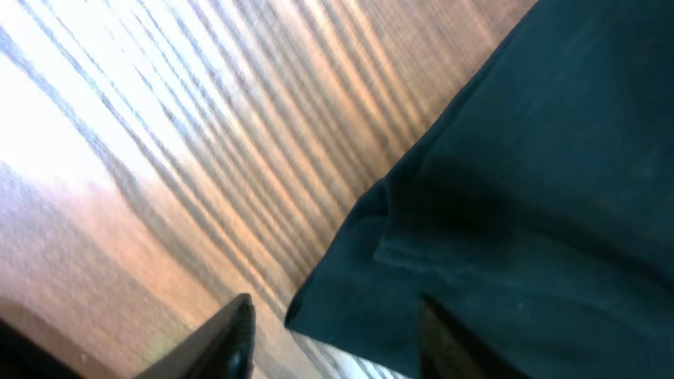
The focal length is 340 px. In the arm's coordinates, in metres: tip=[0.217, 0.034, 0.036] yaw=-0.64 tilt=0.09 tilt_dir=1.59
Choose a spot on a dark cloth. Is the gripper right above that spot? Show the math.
Dark cloth: at (513, 222)
Going straight down, the gripper lands at: (342, 228)
Offset right in the image ≈ 0.067 m
Offset up in the image ≈ 0.006 m
Image right, in the arm's axes = (cos(yaw), sin(yaw)) = (cos(-0.64), sin(-0.64)) = (0.802, -0.597)
Image up, in the arm's axes = (-sin(yaw), cos(yaw)) = (0.597, 0.802)
Move = offset right × image right + offset up × image up = 0.067 × (0.802, -0.597) + 0.006 × (0.597, 0.802) = (0.057, -0.035) m
Target = tip + move = (0.217, 0.034) + (0.057, -0.035) = (0.274, -0.001) m
Distance to move = √(0.057² + (-0.035)²) = 0.067 m
Lined up (within 0.02 m)? 0.067 ≥ 0.02, so no
